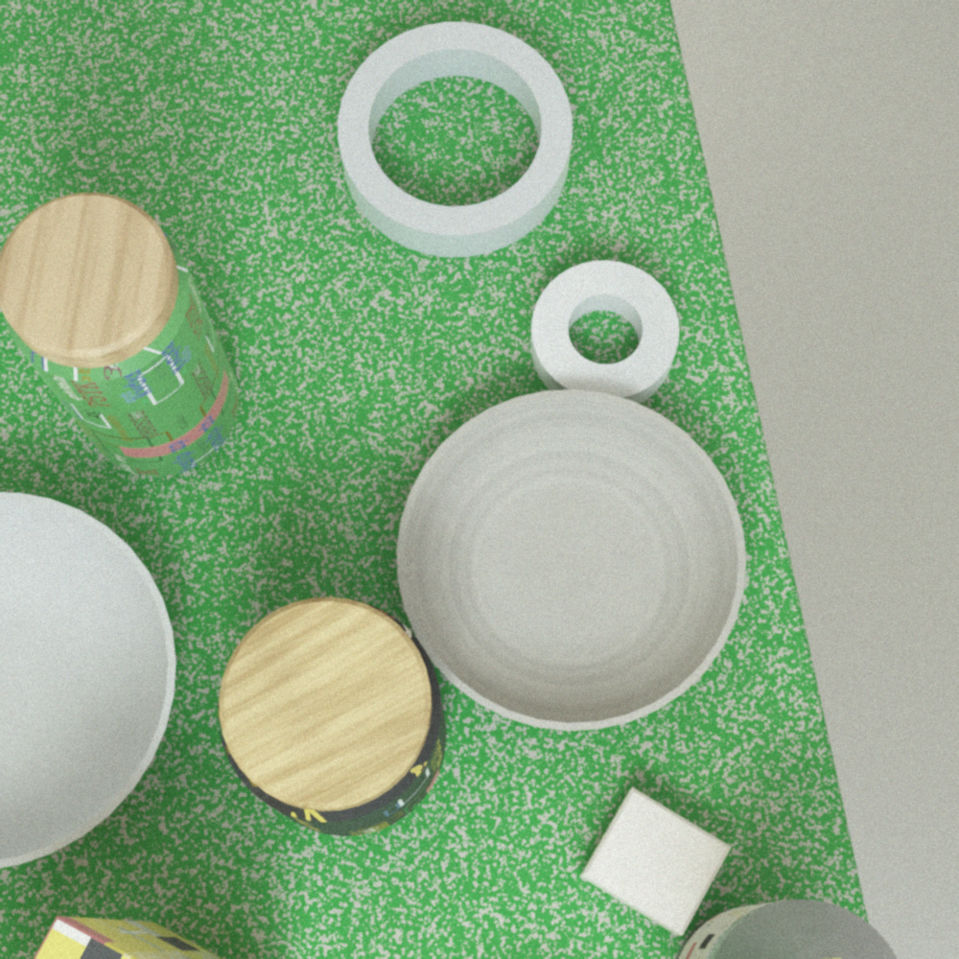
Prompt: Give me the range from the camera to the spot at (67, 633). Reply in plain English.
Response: Close to 70 cm.

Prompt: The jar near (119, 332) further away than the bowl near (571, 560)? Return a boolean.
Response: False

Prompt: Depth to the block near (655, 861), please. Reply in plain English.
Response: Estimated at 66 cm.

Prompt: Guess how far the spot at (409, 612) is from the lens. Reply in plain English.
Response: Roughly 68 cm.

